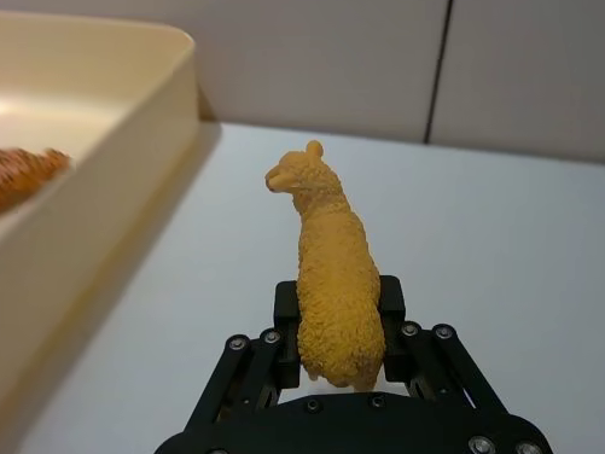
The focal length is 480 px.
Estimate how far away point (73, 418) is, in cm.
21.1
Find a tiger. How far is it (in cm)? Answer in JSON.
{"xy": [9, 175], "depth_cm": 30.1}
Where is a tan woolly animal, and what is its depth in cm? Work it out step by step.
Position in the image: (339, 284)
Edge pixels: (298, 274), (372, 259)
Size in the image = √((372 − 298)² + (274 − 259)²) = 76 px
True size ≈ 2.6 cm
Distance from the camera = focal length × true size ÷ size in the image = 480 × 2.6 ÷ 76 = 16.4 cm
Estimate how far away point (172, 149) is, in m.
0.337
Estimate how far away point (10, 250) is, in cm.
19.0
